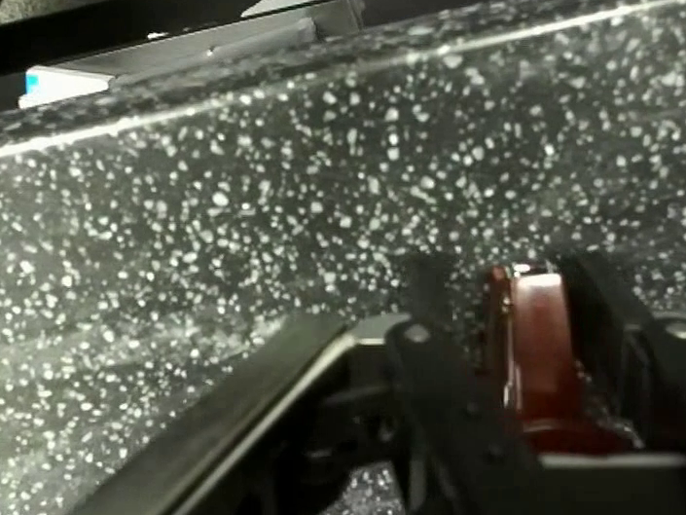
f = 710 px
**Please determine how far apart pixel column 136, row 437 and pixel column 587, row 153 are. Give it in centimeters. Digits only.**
10.7

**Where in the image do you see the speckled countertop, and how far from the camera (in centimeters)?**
column 205, row 239, 16.4 cm

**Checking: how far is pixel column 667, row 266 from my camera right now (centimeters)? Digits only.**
16.1

